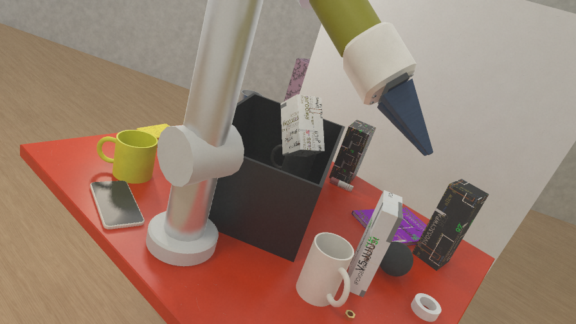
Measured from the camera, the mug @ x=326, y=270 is 63.4 cm away.
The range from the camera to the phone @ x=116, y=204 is 73.5 cm.
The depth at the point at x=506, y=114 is 112.7 cm.
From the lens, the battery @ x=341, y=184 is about 107.8 cm away.
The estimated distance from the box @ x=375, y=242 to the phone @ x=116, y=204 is 47.7 cm.
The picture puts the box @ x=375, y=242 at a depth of 67.1 cm.
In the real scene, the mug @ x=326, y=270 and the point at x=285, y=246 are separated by 12.7 cm, point to point.
